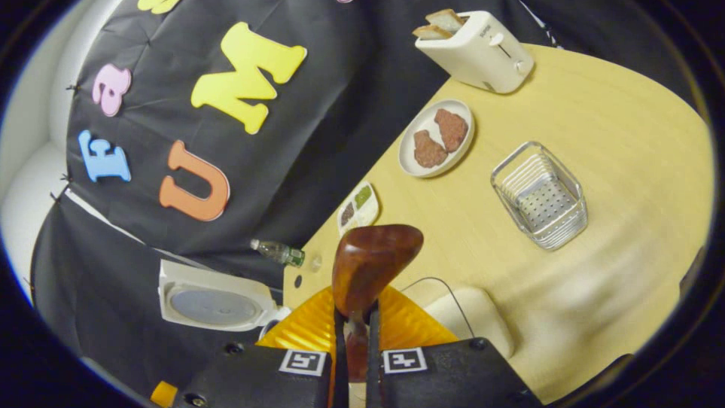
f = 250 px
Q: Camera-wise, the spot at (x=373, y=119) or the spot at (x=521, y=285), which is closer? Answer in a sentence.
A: The spot at (x=521, y=285) is closer to the camera.
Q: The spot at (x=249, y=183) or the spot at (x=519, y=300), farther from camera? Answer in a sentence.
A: The spot at (x=249, y=183) is further away.
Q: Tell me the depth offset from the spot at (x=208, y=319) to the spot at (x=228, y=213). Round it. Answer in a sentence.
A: I'd say 0.46 metres.
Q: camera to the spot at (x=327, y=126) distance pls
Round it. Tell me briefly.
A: Roughly 0.72 metres from the viewpoint.
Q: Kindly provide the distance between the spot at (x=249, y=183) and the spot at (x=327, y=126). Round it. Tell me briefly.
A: About 0.36 metres, straight-line.
